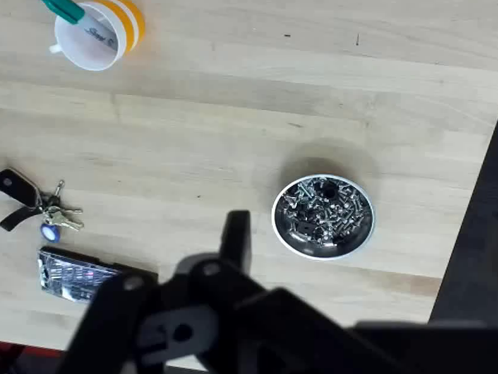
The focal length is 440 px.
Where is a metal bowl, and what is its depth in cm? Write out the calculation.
Location: (324, 221)
Endpoints: (271, 217), (375, 217)
Apparent size = 375 - 271 = 104 px
True size ≈ 14.8 cm
Depth = focal length × true size / apparent size = 440 × 14.8 / 104 = 62.6 cm
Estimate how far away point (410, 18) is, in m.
0.521
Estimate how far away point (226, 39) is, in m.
0.554
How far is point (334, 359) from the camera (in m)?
0.077
